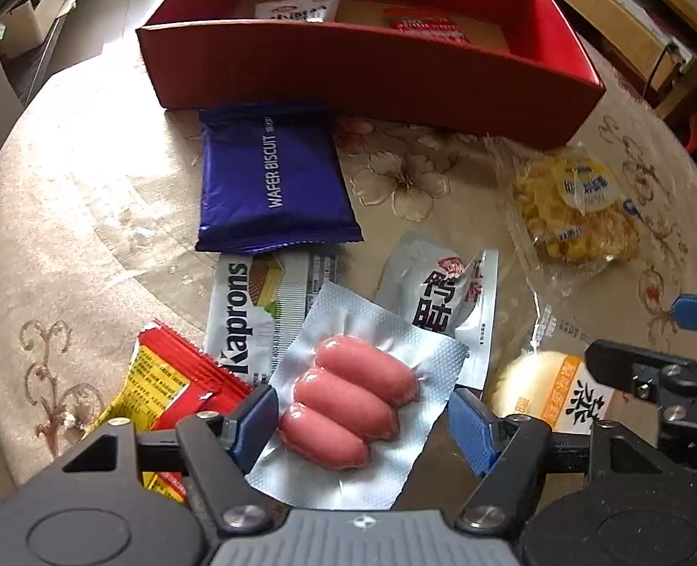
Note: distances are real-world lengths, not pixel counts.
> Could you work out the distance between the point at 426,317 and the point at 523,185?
I'd say 9.6 cm.
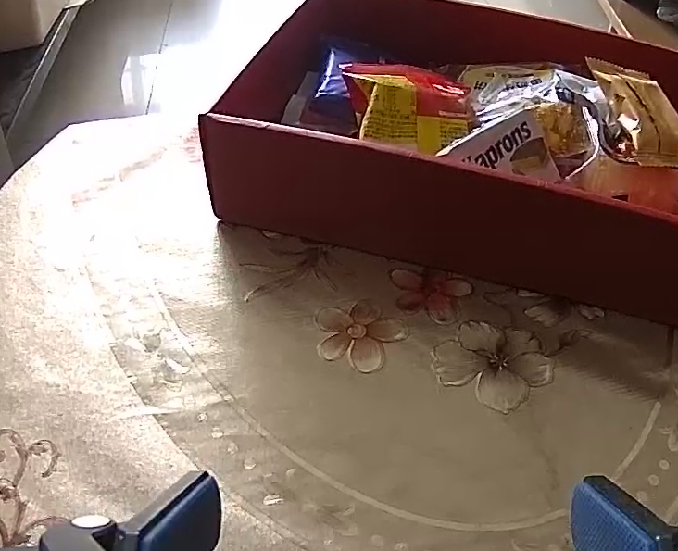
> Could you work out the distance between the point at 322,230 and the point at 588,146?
I'd say 15.2 cm.
